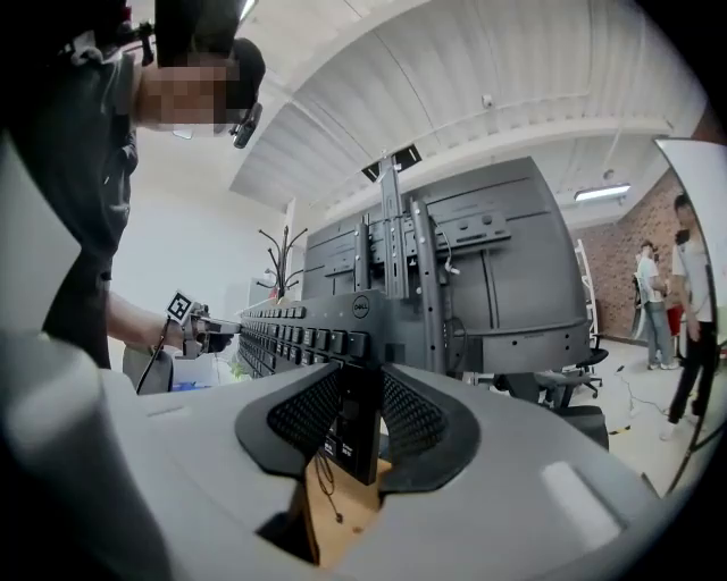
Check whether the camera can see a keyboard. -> Yes
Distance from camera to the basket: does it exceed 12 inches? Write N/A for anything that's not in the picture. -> N/A
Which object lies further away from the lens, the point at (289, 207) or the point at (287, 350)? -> The point at (289, 207)
